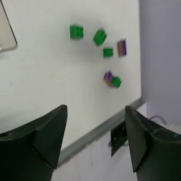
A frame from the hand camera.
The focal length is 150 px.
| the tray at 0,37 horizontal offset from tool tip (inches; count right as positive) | -7 |
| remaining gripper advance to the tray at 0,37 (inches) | 6 |
